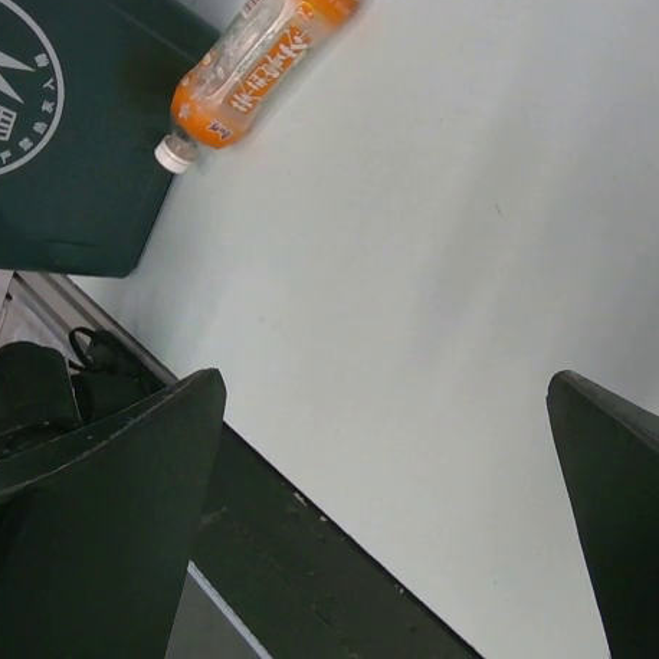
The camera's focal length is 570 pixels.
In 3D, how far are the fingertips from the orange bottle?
approximately 0.364 meters
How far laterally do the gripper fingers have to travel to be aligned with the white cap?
left 0.192 meters
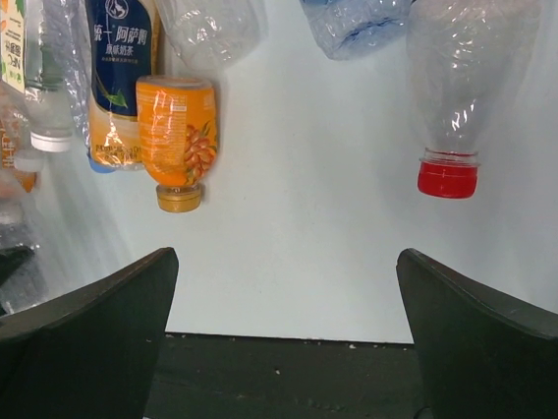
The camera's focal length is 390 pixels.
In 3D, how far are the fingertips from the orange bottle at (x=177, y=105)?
approximately 0.205 meters
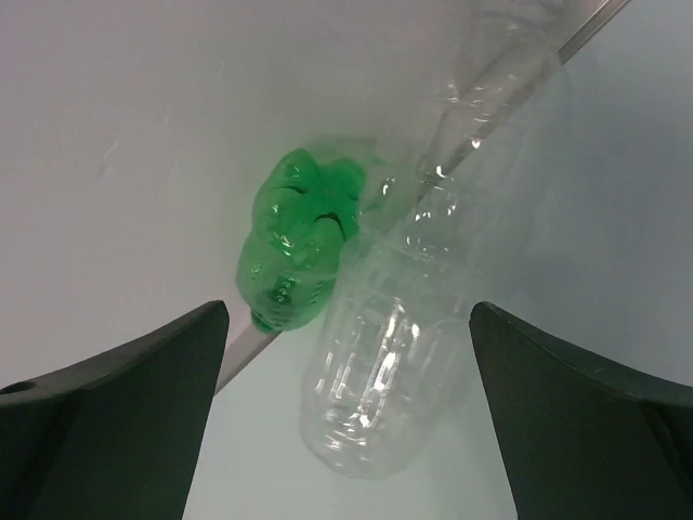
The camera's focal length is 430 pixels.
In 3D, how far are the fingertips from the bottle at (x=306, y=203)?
approximately 0.062 meters
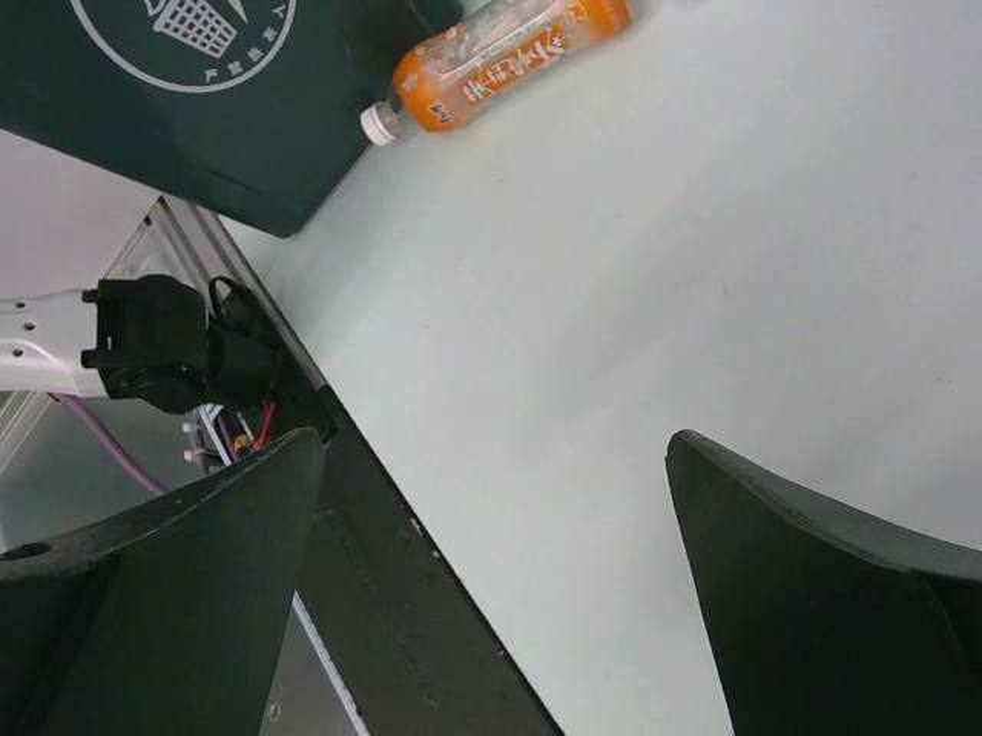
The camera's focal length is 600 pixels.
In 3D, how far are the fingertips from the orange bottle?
approximately 0.362 meters
